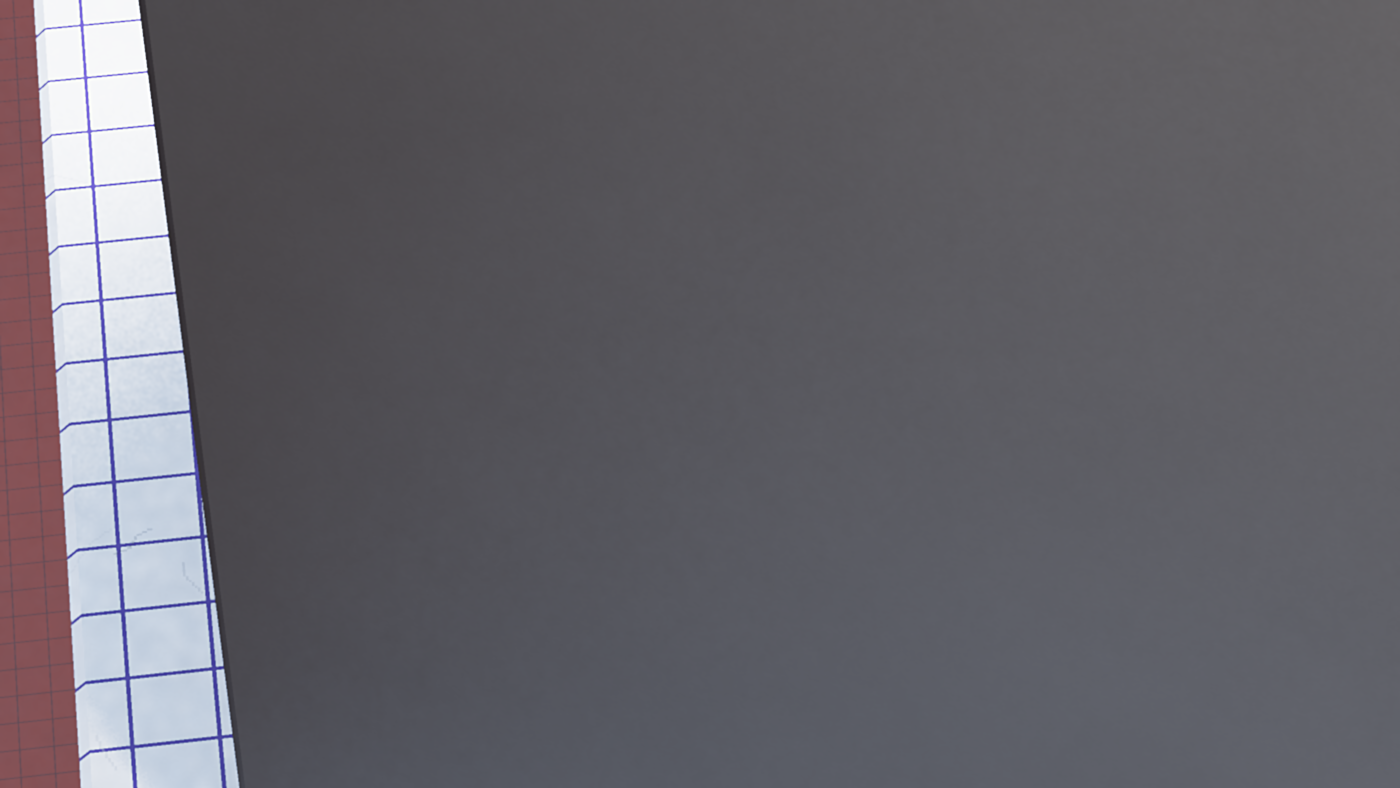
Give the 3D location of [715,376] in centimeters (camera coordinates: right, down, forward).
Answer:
(0.2, -0.2, 58.0)

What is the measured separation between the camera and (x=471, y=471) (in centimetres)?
61.2

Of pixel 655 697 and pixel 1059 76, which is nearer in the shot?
pixel 1059 76

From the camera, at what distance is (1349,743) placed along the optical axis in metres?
0.597

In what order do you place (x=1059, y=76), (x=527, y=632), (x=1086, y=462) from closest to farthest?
1. (x=1059, y=76)
2. (x=1086, y=462)
3. (x=527, y=632)

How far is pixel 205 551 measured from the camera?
778mm

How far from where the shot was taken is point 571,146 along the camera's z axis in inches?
21.86

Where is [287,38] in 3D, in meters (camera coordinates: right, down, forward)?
(-0.054, -0.046, 0.557)

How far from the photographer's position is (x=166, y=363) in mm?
808

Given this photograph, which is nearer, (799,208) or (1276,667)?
(799,208)

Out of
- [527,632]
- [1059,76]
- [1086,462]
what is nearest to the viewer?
[1059,76]

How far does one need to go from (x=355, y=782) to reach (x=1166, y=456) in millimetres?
172

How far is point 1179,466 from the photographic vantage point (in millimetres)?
565

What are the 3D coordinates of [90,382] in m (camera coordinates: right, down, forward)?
(-0.115, -0.002, 0.805)

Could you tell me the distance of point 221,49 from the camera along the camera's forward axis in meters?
0.562

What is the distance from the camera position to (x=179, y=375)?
806 mm

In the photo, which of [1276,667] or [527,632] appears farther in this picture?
[527,632]

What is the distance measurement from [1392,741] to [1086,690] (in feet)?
0.143

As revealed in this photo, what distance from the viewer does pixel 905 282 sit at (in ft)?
1.821

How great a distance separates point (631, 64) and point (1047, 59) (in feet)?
0.182

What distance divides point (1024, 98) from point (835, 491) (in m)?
0.085

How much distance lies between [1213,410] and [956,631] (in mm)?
66

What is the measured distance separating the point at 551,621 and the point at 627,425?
0.050 meters
